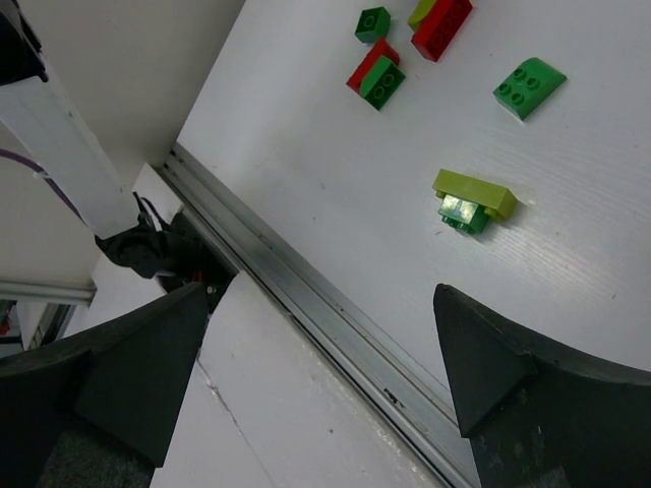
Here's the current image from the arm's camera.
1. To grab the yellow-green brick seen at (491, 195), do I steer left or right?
right
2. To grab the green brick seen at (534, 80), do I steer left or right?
right
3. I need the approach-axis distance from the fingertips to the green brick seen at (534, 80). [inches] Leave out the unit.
9.3
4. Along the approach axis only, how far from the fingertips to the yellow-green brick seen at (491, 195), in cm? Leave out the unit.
15.4
